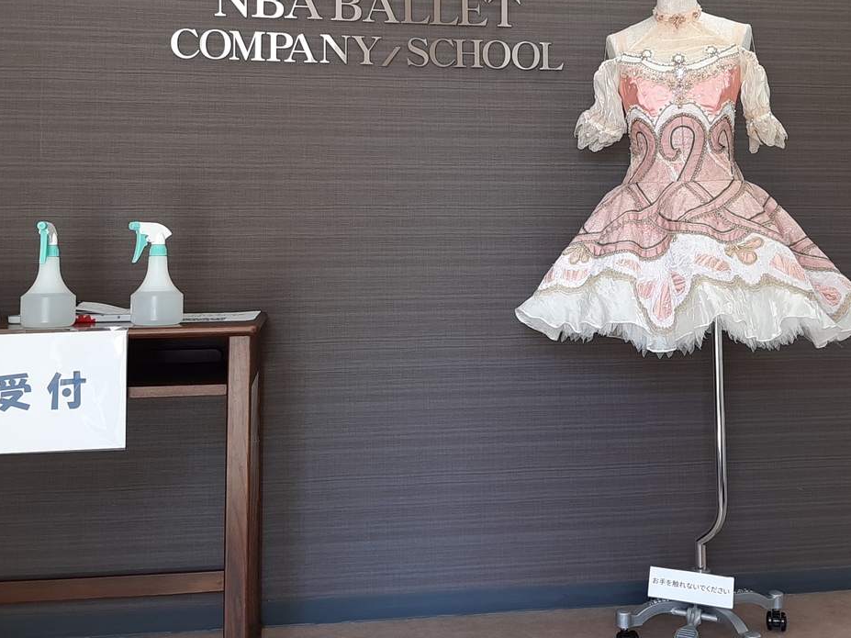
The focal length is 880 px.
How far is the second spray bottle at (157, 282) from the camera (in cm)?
171.8
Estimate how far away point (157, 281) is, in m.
1.669
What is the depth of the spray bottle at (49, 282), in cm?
167.3
